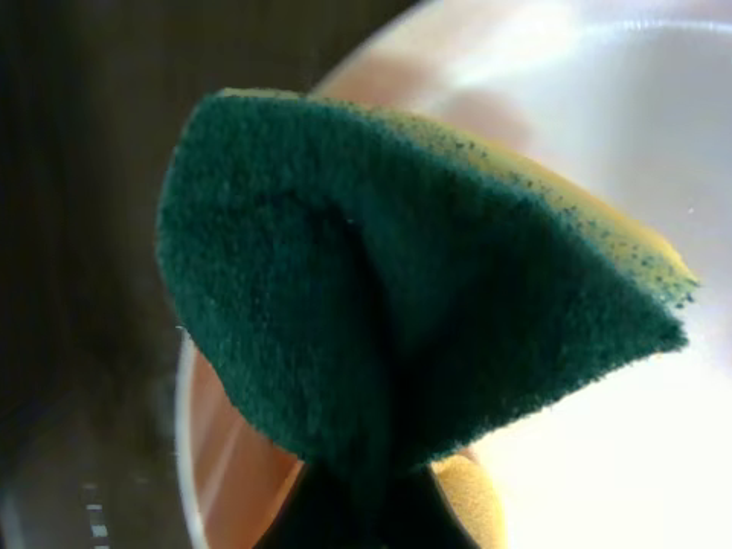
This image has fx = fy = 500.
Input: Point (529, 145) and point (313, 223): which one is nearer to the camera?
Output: Point (313, 223)
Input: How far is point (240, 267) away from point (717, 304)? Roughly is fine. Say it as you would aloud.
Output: Ten centimetres
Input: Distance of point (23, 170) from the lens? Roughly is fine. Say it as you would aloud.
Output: Eleven centimetres
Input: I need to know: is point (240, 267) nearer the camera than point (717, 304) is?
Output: Yes
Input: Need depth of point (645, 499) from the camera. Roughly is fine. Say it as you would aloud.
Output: Eleven centimetres
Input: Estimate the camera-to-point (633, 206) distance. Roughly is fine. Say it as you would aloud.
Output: Eleven centimetres
